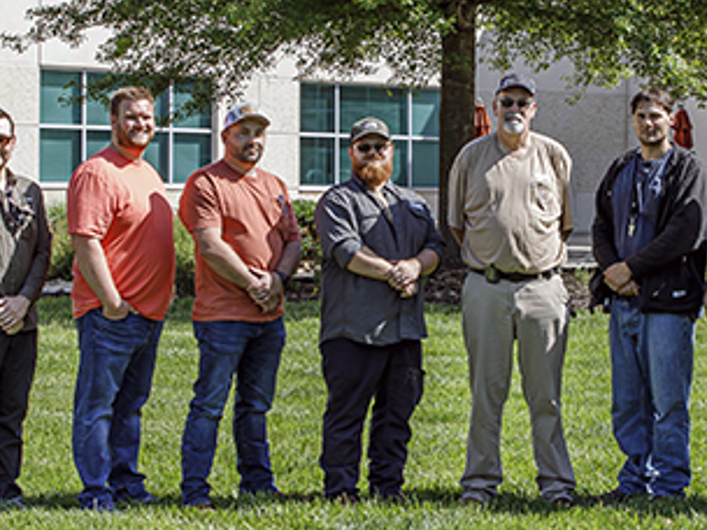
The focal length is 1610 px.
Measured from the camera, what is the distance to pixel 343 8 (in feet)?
58.3

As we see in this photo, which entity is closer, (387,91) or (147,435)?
(147,435)

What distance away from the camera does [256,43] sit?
18211 mm

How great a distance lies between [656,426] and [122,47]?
13.2 m

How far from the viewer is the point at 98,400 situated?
312 inches

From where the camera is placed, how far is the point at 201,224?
314 inches

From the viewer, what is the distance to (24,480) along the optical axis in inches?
347

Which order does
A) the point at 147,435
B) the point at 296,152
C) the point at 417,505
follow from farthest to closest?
the point at 296,152
the point at 147,435
the point at 417,505

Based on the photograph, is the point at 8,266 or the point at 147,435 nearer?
the point at 8,266

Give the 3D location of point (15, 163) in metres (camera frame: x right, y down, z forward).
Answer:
(-5.86, -1.77, 28.91)

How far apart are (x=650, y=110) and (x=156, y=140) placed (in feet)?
76.0

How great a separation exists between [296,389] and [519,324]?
15.0 ft

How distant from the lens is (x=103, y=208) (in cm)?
798

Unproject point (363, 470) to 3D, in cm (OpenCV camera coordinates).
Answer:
(7, 114, 898)

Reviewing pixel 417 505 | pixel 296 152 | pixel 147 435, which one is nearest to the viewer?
pixel 417 505

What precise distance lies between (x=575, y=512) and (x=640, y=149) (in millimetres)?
1881

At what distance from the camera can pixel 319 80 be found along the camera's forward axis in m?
31.7

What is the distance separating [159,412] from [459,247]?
3.95 metres

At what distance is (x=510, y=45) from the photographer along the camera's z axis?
78.0 ft

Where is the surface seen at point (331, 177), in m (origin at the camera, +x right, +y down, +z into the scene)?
(-0.42, -1.75, 32.54)

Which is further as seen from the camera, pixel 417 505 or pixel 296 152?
pixel 296 152

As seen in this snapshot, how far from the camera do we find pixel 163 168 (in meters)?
31.4

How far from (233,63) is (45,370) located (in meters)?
8.74
